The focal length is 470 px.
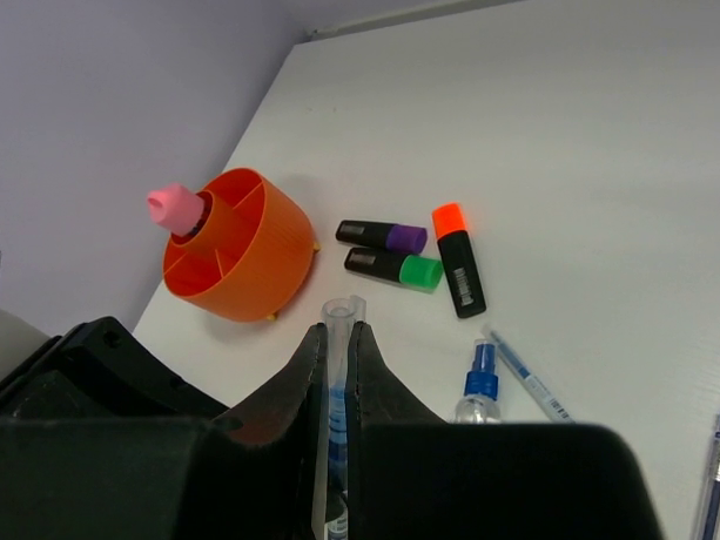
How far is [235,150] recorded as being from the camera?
699 millimetres

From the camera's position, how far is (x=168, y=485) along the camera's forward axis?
0.101ft

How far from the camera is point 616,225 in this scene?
13.08 inches

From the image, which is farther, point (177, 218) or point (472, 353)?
point (177, 218)

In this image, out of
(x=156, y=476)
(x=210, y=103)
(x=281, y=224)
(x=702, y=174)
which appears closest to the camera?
(x=156, y=476)

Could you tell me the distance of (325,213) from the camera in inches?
20.51

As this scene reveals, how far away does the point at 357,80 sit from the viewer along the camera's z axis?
0.604m

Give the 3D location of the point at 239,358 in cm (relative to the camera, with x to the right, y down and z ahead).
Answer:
(-13.1, 9.6, 49.9)

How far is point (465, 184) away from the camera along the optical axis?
1.399ft

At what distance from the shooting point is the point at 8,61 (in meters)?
0.512

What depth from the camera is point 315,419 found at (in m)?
0.078

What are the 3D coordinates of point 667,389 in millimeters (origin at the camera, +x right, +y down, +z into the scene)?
(183, 71, 272)

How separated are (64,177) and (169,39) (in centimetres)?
23.4

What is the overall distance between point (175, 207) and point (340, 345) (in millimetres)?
334

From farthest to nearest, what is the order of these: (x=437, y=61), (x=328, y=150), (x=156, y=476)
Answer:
(x=328, y=150) → (x=437, y=61) → (x=156, y=476)

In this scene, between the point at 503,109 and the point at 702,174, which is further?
the point at 503,109

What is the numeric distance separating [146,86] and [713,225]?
64.5 centimetres

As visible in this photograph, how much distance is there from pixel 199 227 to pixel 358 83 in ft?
0.985

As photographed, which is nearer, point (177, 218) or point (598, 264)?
point (598, 264)

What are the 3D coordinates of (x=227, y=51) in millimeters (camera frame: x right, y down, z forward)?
(-198, -327, 690)

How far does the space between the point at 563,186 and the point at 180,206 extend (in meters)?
0.325

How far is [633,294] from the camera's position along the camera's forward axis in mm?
305

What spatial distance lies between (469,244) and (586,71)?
0.191m
